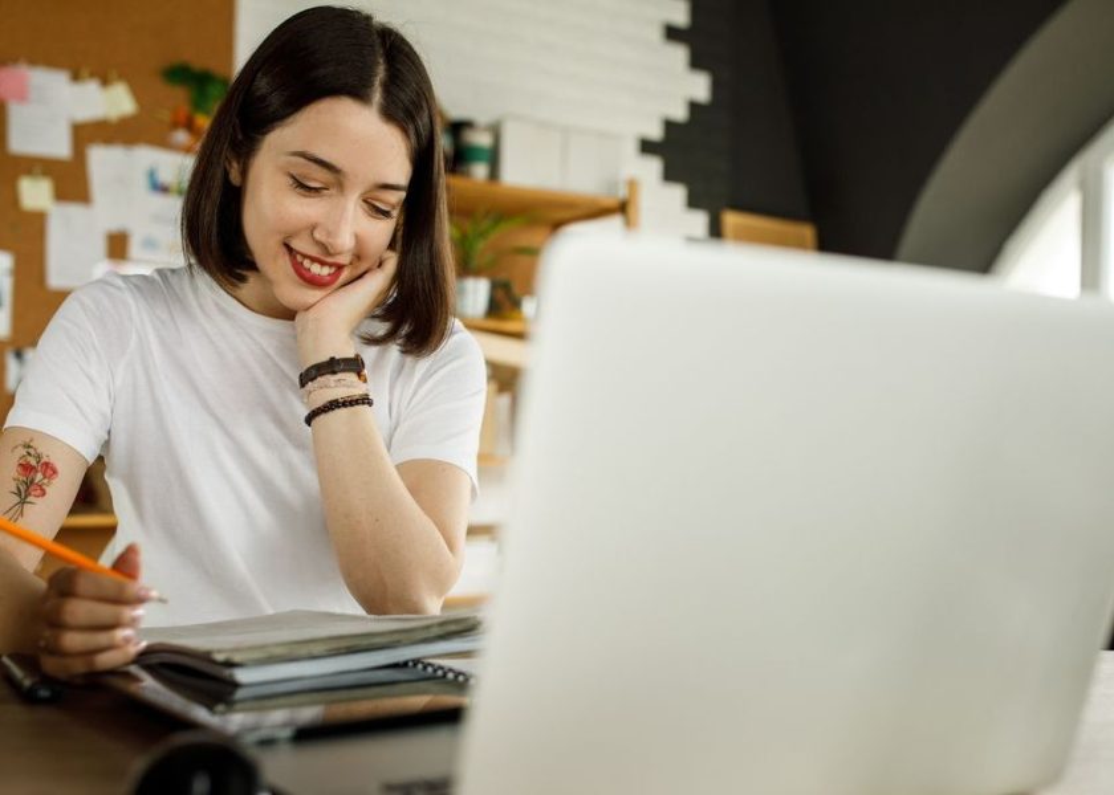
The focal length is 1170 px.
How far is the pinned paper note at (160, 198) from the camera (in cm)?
321.7
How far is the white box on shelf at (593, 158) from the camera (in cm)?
381.4
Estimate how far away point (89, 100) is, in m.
3.137
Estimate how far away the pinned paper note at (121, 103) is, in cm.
318.0
